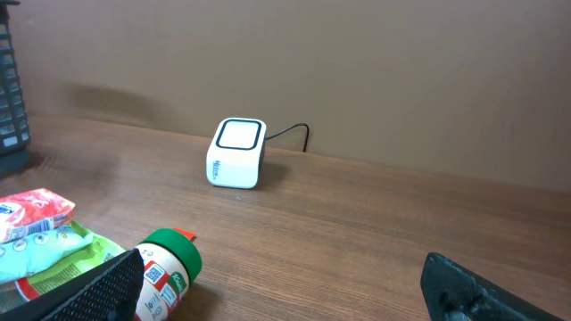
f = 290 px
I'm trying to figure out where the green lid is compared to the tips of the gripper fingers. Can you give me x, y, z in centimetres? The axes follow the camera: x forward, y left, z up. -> [16.8, 10.7, -3.6]
